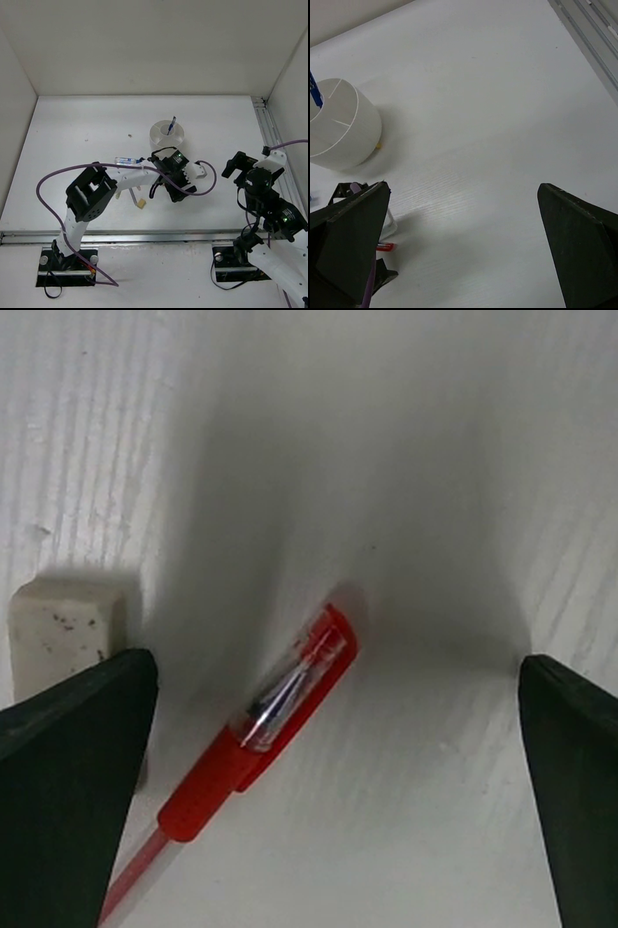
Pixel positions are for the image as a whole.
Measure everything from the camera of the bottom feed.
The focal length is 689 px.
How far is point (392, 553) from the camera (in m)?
0.141
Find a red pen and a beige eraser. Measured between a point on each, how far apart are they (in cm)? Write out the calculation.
Red pen: pixel (257, 725), depth: about 14.8 cm
Beige eraser: pixel (67, 634), depth: about 13.6 cm
Gap in the image plane: about 4.1 cm
Depth gap = 14.8 - 13.6 = 1.2 cm
Total distance = sqrt(gap in the image plane^2 + depth gap^2) = sqrt(4.1^2 + 1.2^2) = 4.3 cm
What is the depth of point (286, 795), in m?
0.159
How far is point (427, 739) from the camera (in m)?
0.155
